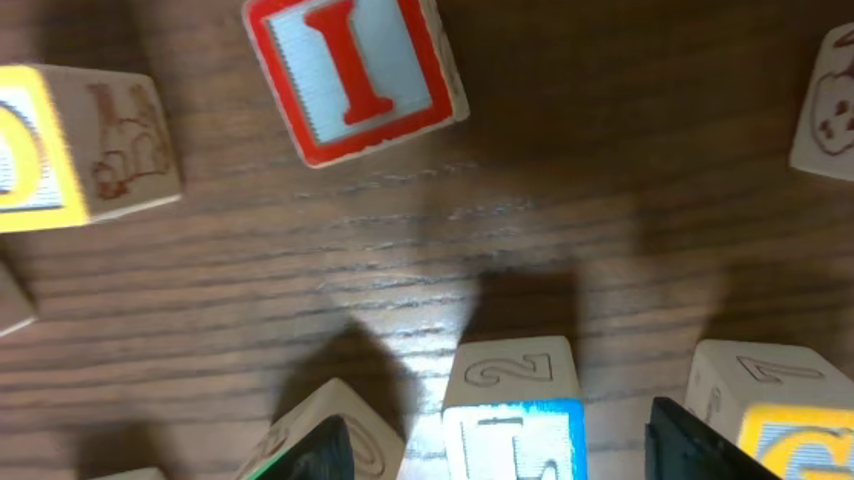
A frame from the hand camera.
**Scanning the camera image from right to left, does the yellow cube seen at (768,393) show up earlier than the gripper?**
yes

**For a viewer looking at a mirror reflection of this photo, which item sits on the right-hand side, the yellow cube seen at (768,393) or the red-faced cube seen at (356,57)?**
the red-faced cube

